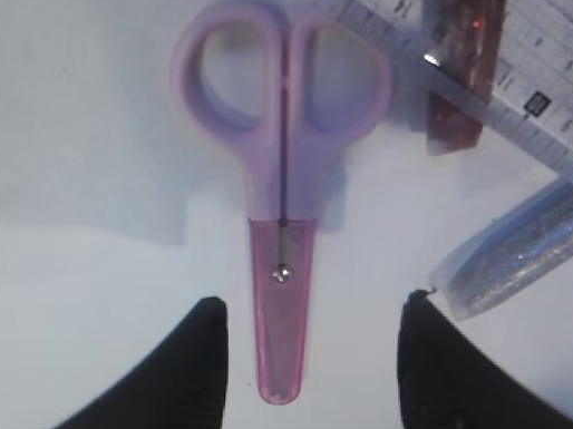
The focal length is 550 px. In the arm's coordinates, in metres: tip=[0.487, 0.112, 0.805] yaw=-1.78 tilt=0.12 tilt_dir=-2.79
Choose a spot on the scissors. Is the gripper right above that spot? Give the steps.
Scissors: at (282, 187)
Spot straight below the gripper: (305, 247)
Offset right in the picture ≈ -0.006 m
Offset up in the picture ≈ 0.018 m
Picture right, in the arm's axes = (cos(yaw), sin(yaw)) = (cos(-1.78), sin(-1.78)) = (-0.208, -0.978)
Picture up, in the arm's axes = (-sin(yaw), cos(yaw)) = (0.978, -0.208)
Move = offset right · picture right + offset up · picture up = -0.006 · (-0.208, -0.978) + 0.018 · (0.978, -0.208) = (0.019, 0.002) m
New position = tip + move = (0.487, 0.112) + (0.019, 0.002) = (0.506, 0.114) m
Length of the move = √(0.019² + 0.002²) = 0.019 m
Lined up (within 0.02 m)? 0.019 < 0.02, so yes
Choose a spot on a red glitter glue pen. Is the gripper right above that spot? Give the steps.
Red glitter glue pen: at (466, 42)
Spot straight below the gripper: (305, 247)
Offset right in the picture ≈ 0.035 m
Offset up in the picture ≈ 0.057 m
Picture right, in the arm's axes = (cos(yaw), sin(yaw)) = (cos(-1.78), sin(-1.78)) = (-0.208, -0.978)
Picture up, in the arm's axes = (-sin(yaw), cos(yaw)) = (0.978, -0.208)
Move = offset right · picture right + offset up · picture up = 0.035 · (-0.208, -0.978) + 0.057 · (0.978, -0.208) = (0.048, -0.046) m
New position = tip + move = (0.487, 0.112) + (0.048, -0.046) = (0.535, 0.066) m
Length of the move = √(0.048² + (-0.046)²) = 0.066 m
Lined up (within 0.02 m)? 0.066 ≥ 0.02, so no
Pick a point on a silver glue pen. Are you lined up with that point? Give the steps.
Silver glue pen: at (550, 249)
Spot straight below the gripper: (305, 247)
Offset right in the picture ≈ 0.067 m
Offset up in the picture ≈ 0.001 m
Picture right, in the arm's axes = (cos(yaw), sin(yaw)) = (cos(-1.78), sin(-1.78)) = (-0.208, -0.978)
Picture up, in the arm's axes = (-sin(yaw), cos(yaw)) = (0.978, -0.208)
Move = offset right · picture right + offset up · picture up = 0.067 · (-0.208, -0.978) + 0.001 · (0.978, -0.208) = (-0.013, -0.066) m
New position = tip + move = (0.487, 0.112) + (-0.013, -0.066) = (0.474, 0.046) m
Length of the move = √((-0.013)² + (-0.066)²) = 0.067 m
Lined up (within 0.02 m)? 0.067 ≥ 0.02, so no
